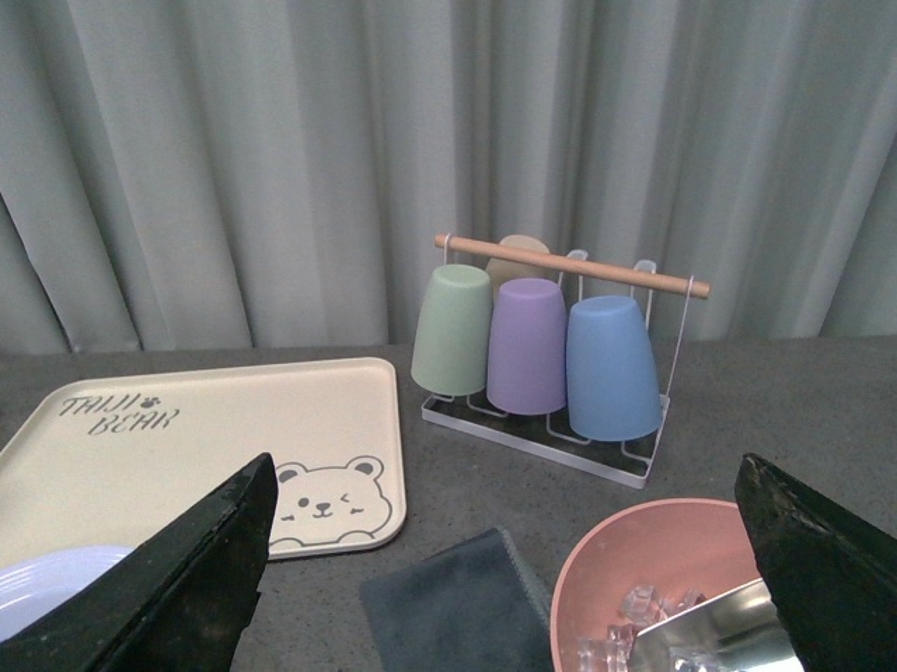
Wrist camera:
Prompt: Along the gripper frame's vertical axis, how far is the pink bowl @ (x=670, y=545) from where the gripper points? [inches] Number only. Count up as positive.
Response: -9.0

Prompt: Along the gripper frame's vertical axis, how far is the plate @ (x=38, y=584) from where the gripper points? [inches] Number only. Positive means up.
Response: -10.6

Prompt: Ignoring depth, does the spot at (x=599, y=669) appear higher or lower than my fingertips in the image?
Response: lower

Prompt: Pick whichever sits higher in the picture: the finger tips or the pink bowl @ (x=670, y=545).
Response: the finger tips

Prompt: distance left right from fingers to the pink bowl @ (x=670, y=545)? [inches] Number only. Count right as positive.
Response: 5.4

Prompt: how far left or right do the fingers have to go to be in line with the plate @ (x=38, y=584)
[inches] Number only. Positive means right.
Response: -11.6

